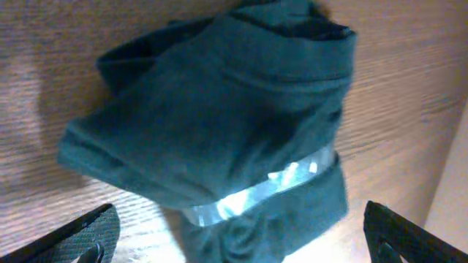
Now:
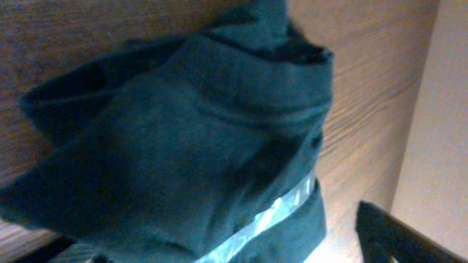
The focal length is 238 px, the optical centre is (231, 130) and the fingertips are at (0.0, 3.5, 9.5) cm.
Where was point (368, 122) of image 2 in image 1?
[408, 130]
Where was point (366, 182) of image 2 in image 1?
[400, 191]
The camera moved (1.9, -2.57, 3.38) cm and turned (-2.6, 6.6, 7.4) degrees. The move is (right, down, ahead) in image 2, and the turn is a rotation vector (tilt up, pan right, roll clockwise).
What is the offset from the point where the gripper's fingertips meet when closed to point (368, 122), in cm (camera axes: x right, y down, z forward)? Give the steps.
Same point in image 1: (408, 130)
Lens distortion: small
With the camera's turn undone = (408, 130) rotated by (2.6, -6.6, -7.4) degrees = (367, 100)
Shift in y = 100 - 122 = -22 px
Pixels from centre = 100 - 130 = -30 px
Depth = (focal length * move down - pixels from centre * move ahead) / shift = (238 * (-2.57) - (-30) * 3.38) / (-22) = (-611.66 - (-101.4)) / (-22) = -510.26 / (-22) = 23.2 cm
Right of the camera = (x - centre x) * depth / focal length = (368 - 231) * 23.2 / 238 = 13.4 cm
Down from the camera = (y - centre y) * depth / focal length = (122 - 130) * 23.2 / 238 = -0.8 cm
From the fingertips = (right, down, depth) - fingertips = (13.4, -0.8, 23.2) - (0.0, 3.5, 9.5) = (13.4, -4.3, 13.7) cm
Would closing now pinch that exact spot? no
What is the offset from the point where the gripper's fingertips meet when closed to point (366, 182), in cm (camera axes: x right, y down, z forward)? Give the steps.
Same point in image 1: (400, 191)
Lens distortion: small
With the camera's turn undone = (400, 191) rotated by (2.6, -6.6, -7.4) degrees = (366, 157)
Shift in y = 157 - 182 = -25 px
Pixels from centre = 157 - 130 = 27 px
Depth = (focal length * move down - pixels from centre * move ahead) / shift = (238 * (-2.57) - 27 * 3.38) / (-25) = (-611.66 - 91.26) / (-25) = -702.92 / (-25) = 28.1 cm
Right of the camera ≈ 16.1 cm
Down from the camera ≈ 6.2 cm
From the fingertips = (right, down, depth) - fingertips = (16.1, 6.2, 28.1) - (0.0, 3.5, 9.5) = (16.1, 2.7, 18.6) cm
Would closing now pinch that exact spot? no
